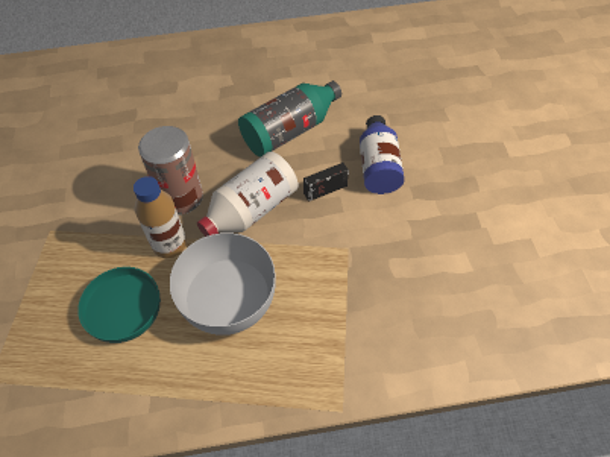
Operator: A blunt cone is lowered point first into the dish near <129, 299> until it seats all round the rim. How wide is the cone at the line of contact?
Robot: 100 millimeters
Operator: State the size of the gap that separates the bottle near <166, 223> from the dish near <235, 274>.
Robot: 33 millimeters
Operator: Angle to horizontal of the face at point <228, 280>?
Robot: 0°
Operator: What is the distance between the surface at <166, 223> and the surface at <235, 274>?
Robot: 115 millimeters
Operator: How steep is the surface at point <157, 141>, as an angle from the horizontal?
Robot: 0°
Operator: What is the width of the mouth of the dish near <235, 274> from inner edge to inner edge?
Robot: 129 millimeters
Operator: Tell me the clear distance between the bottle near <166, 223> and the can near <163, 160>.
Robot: 22 millimeters
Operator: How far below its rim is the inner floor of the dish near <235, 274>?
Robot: 49 millimeters
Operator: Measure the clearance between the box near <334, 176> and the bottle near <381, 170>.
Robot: 22 millimeters
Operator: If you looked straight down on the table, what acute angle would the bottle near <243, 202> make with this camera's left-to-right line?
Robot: 45°
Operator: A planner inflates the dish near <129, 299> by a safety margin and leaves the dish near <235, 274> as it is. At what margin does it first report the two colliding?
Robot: 24 millimeters
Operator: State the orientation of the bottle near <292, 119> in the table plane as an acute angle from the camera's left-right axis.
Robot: 38°
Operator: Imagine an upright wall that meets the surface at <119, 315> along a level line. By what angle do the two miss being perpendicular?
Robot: 0°
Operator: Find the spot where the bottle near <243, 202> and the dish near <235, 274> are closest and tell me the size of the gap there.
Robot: 10 millimeters
